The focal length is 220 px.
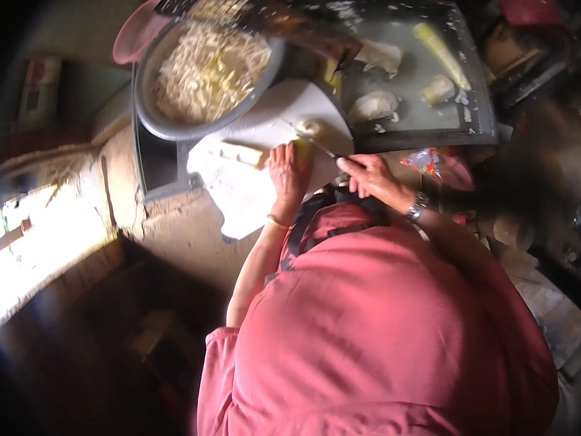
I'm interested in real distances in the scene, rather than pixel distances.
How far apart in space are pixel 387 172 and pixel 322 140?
18.3 centimetres

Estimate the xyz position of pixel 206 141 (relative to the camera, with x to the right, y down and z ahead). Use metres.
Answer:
(-0.225, -0.198, 0.532)

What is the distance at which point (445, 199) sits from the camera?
3.802 ft

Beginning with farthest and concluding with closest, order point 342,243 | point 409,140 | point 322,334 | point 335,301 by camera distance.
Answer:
point 409,140 > point 342,243 > point 335,301 > point 322,334

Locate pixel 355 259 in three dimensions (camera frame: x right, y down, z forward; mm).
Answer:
(67, 43, 221)

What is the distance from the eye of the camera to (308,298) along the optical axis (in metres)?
0.199

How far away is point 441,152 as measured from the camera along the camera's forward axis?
0.845 meters

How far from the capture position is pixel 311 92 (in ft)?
1.521

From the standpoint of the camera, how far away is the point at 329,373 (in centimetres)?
13.3

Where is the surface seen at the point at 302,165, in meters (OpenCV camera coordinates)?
(0.023, -0.107, 0.447)

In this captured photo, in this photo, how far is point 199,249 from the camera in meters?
1.502

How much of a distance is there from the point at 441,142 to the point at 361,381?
1.868 feet

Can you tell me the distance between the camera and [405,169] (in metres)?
1.141

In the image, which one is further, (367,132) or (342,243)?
(367,132)

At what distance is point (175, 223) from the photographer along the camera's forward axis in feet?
4.837

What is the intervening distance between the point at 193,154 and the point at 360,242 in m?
0.492

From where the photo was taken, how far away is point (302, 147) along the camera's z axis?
44.8 cm

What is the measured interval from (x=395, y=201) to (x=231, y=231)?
381mm

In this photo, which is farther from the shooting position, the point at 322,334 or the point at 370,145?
the point at 370,145

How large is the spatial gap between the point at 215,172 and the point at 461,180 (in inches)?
40.37

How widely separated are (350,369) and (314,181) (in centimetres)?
44.3

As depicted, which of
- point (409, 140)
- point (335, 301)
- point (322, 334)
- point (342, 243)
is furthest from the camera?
point (409, 140)
